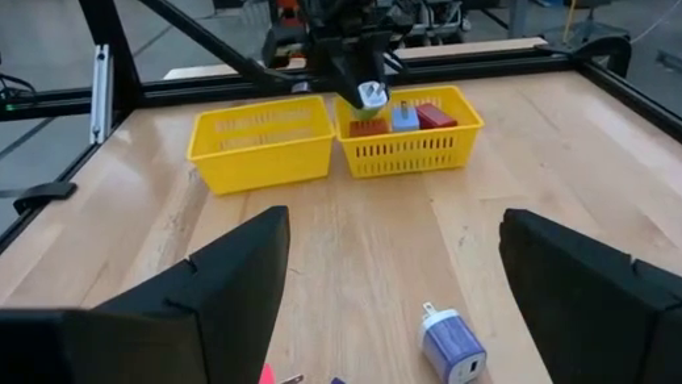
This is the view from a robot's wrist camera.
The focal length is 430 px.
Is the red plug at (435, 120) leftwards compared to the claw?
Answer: no
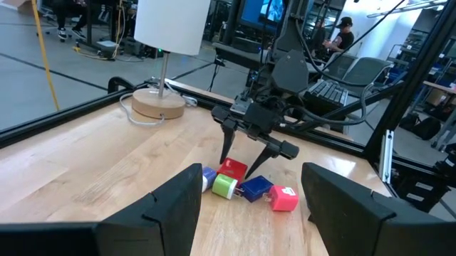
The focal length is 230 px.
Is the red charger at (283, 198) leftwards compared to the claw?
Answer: no
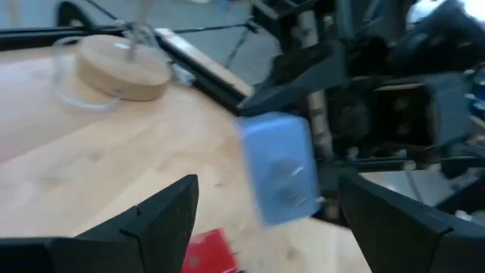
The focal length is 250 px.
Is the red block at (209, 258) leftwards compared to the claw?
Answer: yes
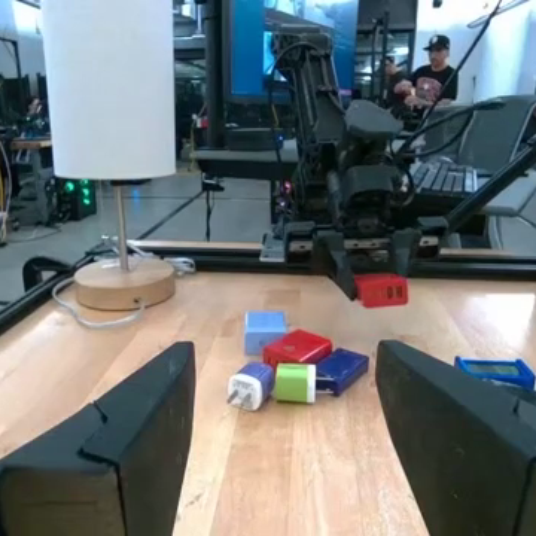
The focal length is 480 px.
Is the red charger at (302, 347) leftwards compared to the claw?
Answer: no
